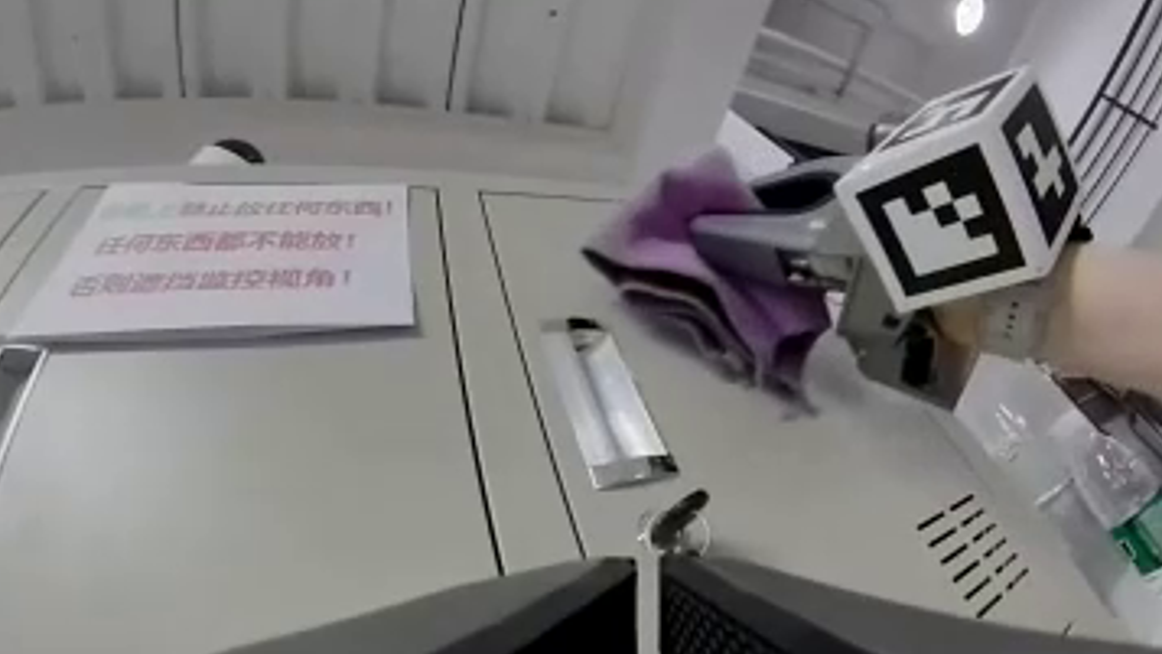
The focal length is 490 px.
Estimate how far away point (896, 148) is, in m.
0.18
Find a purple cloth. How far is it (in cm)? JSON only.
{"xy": [756, 333], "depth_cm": 27.2}
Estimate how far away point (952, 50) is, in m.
4.20
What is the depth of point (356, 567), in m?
0.15
